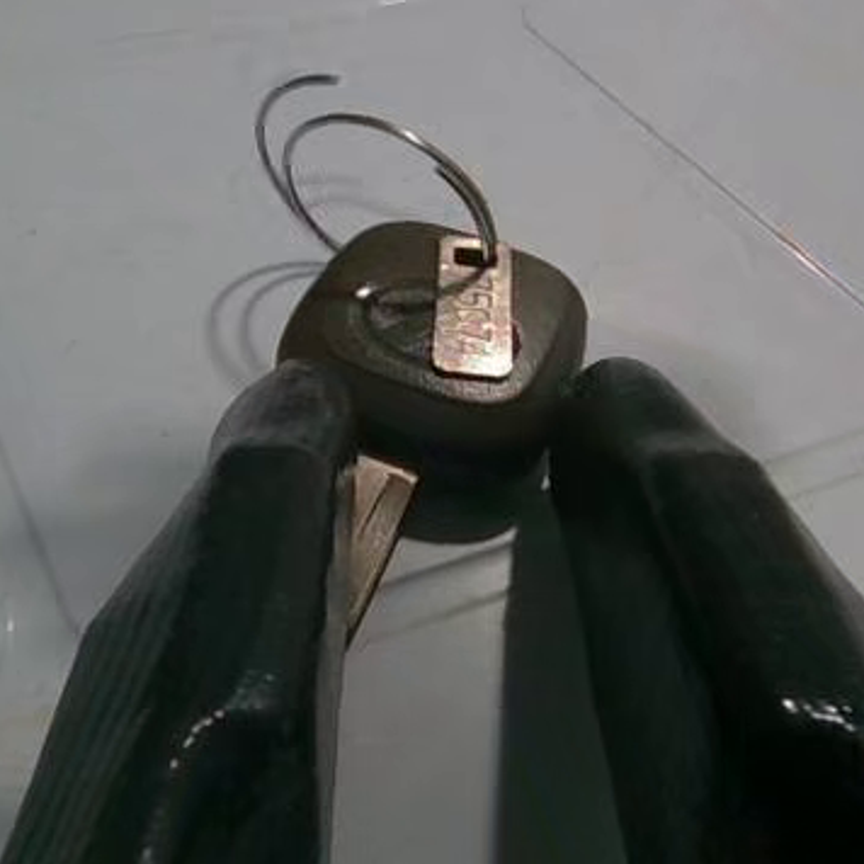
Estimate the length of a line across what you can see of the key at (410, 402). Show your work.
Actual size ≈ 3.1 cm
Edge pixels: (308, 291), (484, 482)
Size in the image = √((484 - 308)² + (482 - 291)²) = 260 px
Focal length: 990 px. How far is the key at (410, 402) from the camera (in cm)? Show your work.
Distance from the camera = focal length · actual size / size in the image = 990 · 3.1 / 260 = 11.8 cm
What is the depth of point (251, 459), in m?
0.09
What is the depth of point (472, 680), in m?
0.09
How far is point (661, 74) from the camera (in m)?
0.17
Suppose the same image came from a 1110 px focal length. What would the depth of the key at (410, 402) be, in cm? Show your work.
Distance from the camera = focal length · actual size / size in the image = 1110 · 3.1 / 260 = 13.2 cm
